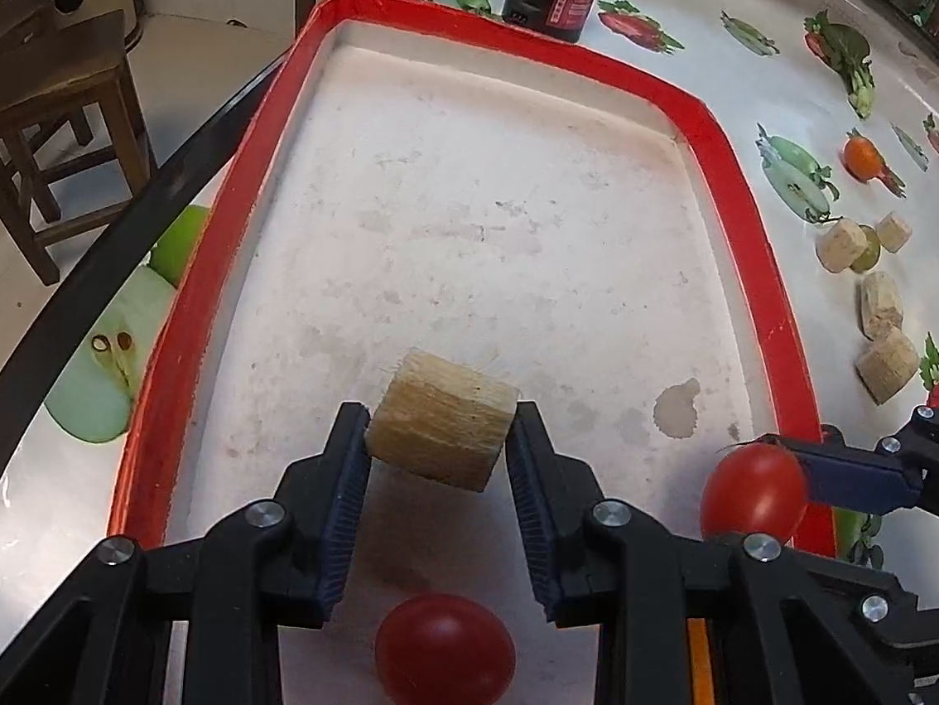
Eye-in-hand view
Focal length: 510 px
Is the beige block at (441, 422) small enough across to fit a 4 cm opening? Return JSON.
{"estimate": true}
Guess how far the wooden stool at (69, 70) is from the lens. (in cm) Return JSON.
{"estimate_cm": 66.2}
Which has the larger depth value, the red-rimmed white tray or the beige block at (441, 422)? Return JSON.
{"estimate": "red-rimmed white tray"}
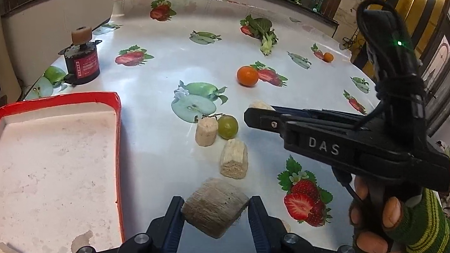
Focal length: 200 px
Is the small orange at (247, 77) small enough across to fit a 5.9 cm opening? Return JSON.
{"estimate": true}
Guess how far the green grape is from the lens. (in cm) Return JSON.
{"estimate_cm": 22.6}
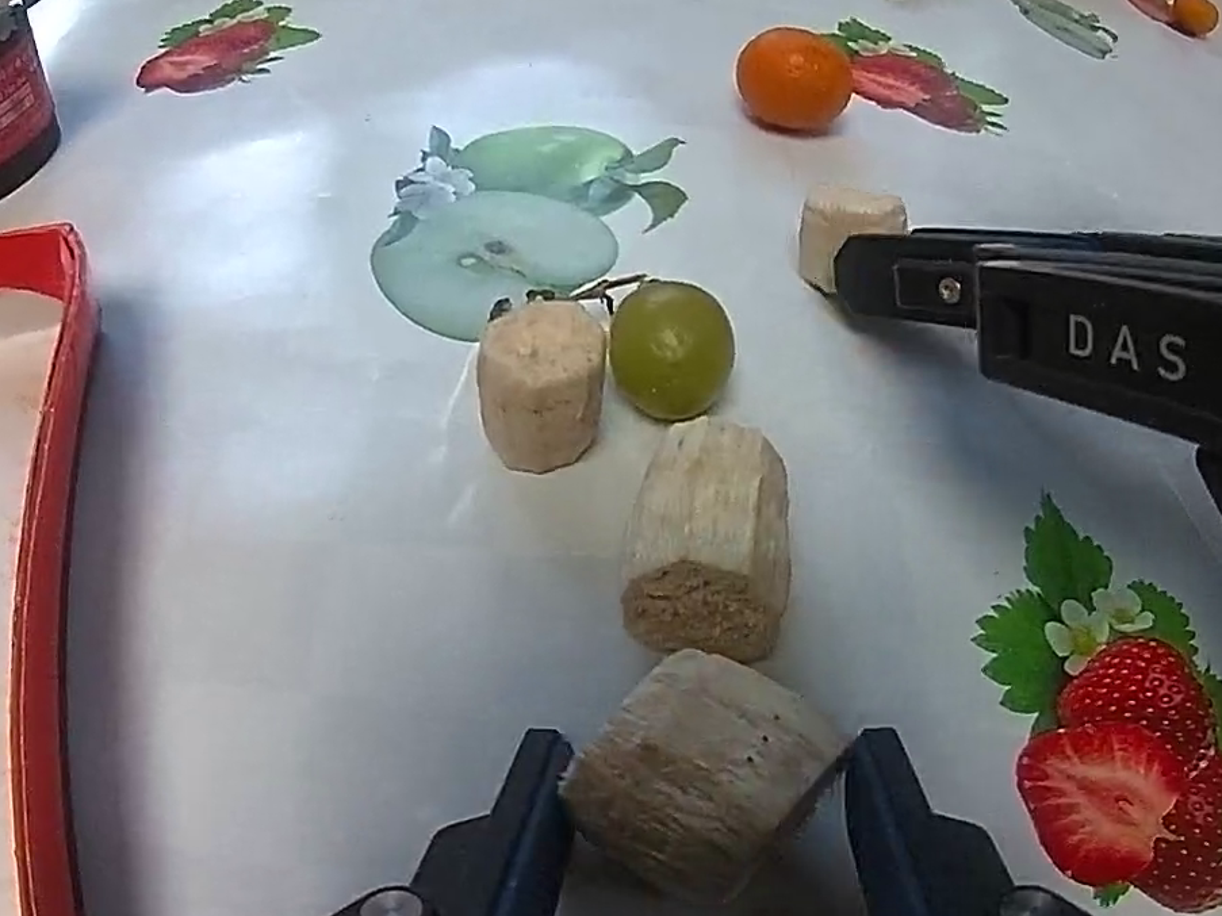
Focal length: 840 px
Is the thick beige block at (716, 759) small enough across to fit a 5.7 cm opening? Return JSON.
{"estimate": true}
Guess how far the thick beige block at (716, 759) is from the lens. (in cm) Return JSON.
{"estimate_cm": 10.4}
